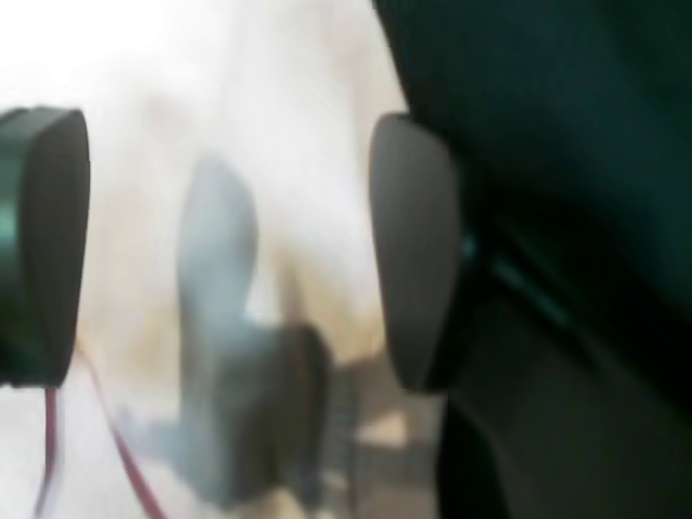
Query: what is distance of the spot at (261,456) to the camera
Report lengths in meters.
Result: 0.189
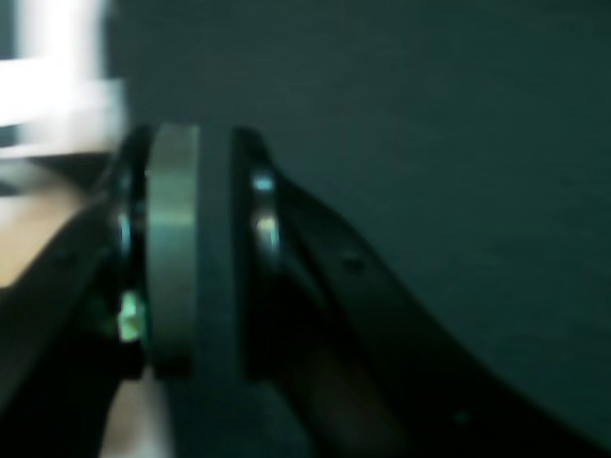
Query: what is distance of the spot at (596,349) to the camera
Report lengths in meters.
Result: 0.221
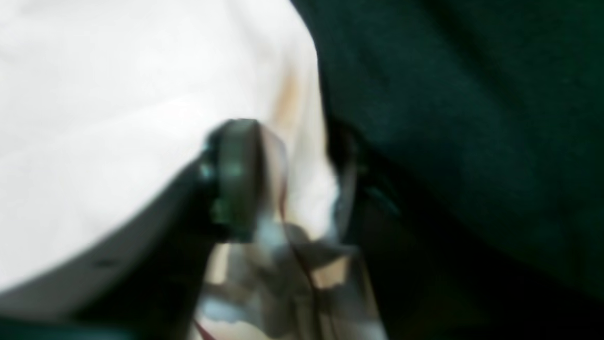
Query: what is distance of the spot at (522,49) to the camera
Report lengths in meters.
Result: 0.103
